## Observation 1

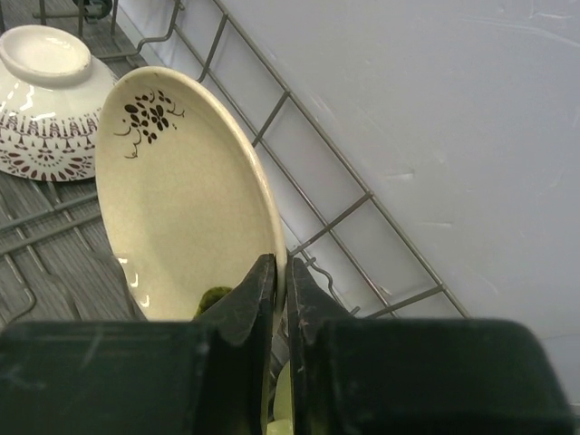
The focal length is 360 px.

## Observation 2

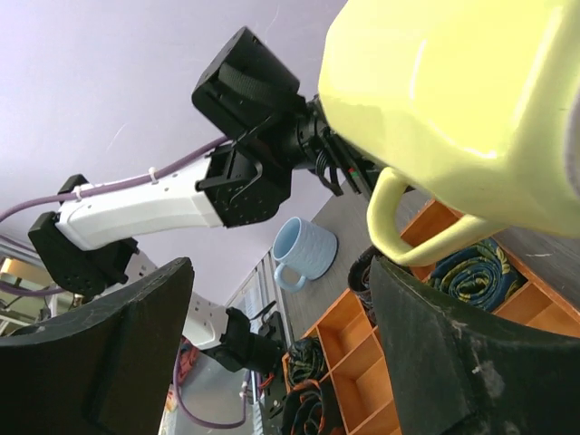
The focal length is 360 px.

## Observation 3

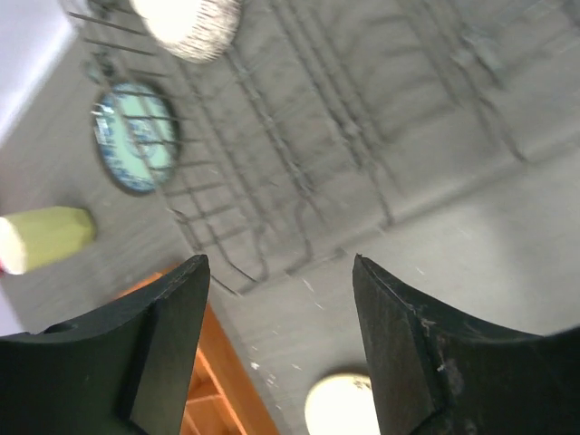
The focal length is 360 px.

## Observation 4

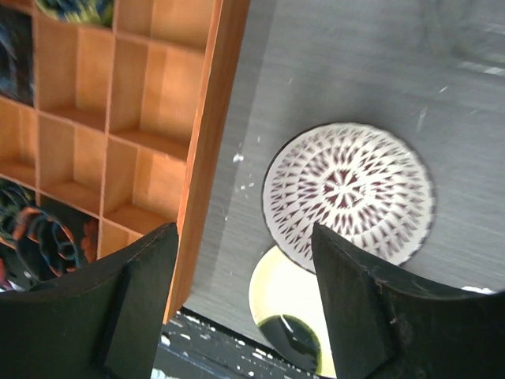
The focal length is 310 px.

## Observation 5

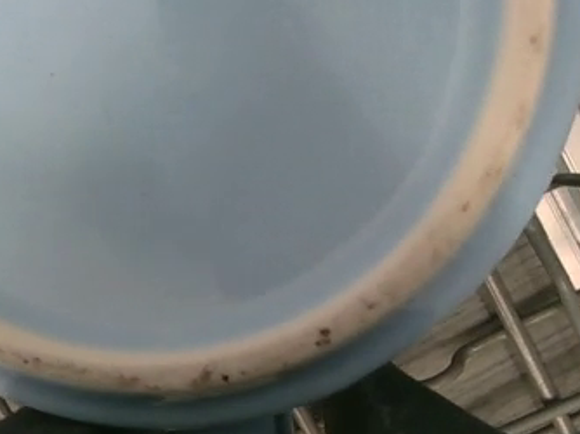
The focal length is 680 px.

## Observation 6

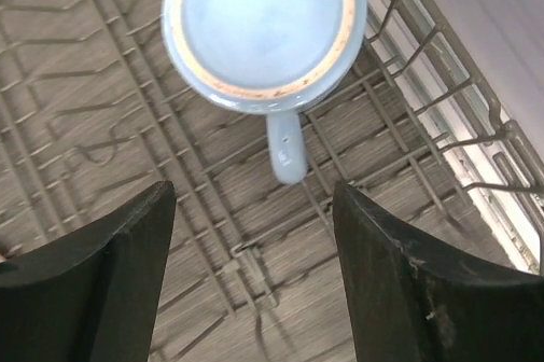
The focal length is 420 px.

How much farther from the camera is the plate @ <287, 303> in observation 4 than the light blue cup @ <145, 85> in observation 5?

23.8 cm.

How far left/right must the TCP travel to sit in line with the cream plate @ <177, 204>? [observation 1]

5.7 cm left.

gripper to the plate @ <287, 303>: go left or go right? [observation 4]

Right.

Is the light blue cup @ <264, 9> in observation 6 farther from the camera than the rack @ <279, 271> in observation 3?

No.

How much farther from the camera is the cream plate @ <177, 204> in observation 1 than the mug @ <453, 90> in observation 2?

11.5 cm.

